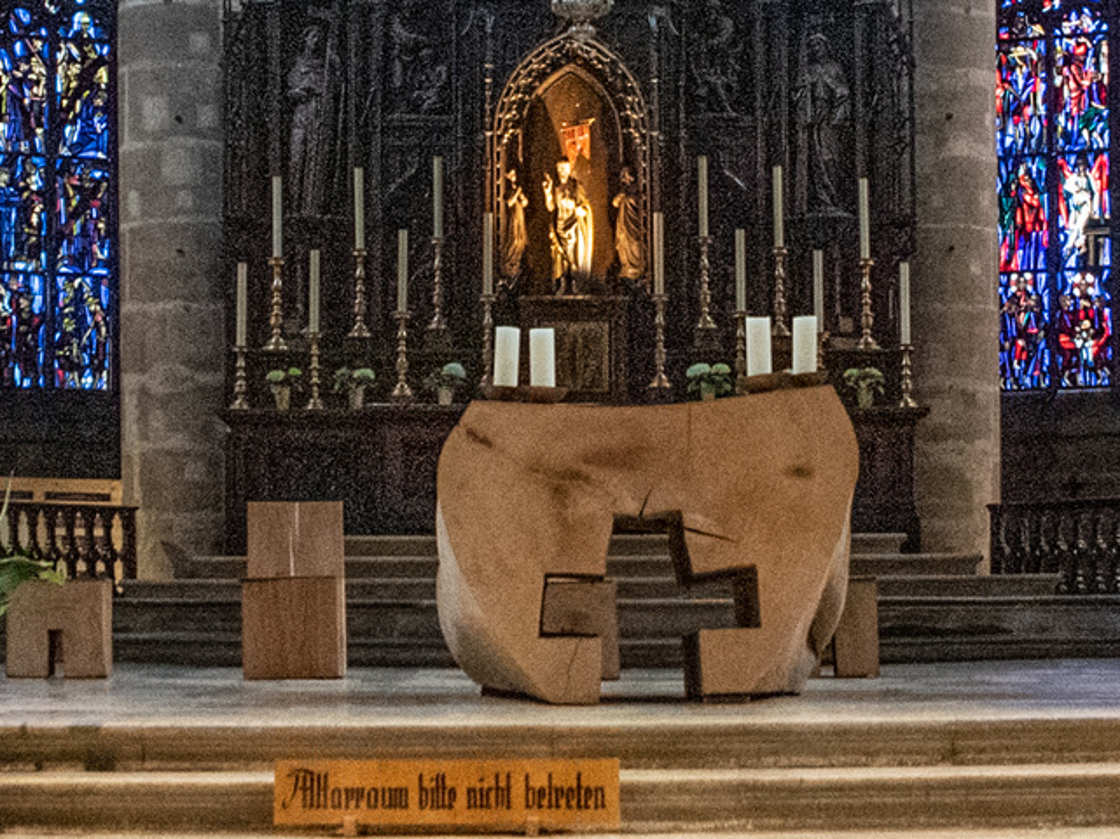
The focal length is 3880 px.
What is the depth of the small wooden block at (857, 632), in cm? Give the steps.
Edge pixels: (854, 573), (854, 679)
Actual size ≈ 40.3 cm
Size in the image = 679 - 573 = 106 px
Distance = focal length · actual size / size in the image = 3880 · 40.3 / 106 = 1475.1 cm
